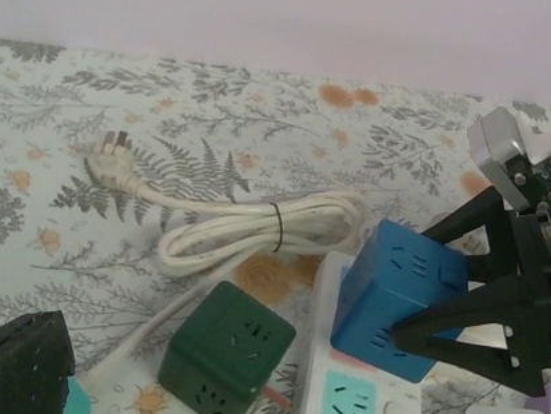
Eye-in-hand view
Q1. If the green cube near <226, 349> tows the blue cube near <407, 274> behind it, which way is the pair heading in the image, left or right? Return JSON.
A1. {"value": "left"}

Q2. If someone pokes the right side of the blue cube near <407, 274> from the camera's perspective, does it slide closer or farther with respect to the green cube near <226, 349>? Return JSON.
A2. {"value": "closer"}

